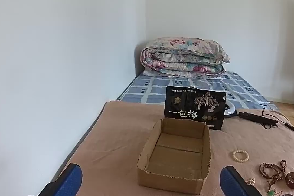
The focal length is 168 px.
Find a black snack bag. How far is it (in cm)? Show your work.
Pixel: (195, 110)
Edges: (164, 102), (224, 111)
Size in the image = √((224 − 164)² + (111 − 102)²) = 61 px
Actual size ≈ 23.6 cm
Distance = focal length × actual size ÷ size in the image = 168 × 23.6 ÷ 61 = 65.0 cm
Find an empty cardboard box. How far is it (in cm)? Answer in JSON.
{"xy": [177, 156], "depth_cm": 49.2}
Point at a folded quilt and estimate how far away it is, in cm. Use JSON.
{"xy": [183, 60], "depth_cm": 128.8}
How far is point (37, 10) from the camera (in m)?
0.27
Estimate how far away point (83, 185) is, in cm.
39.2
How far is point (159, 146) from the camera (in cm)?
53.2
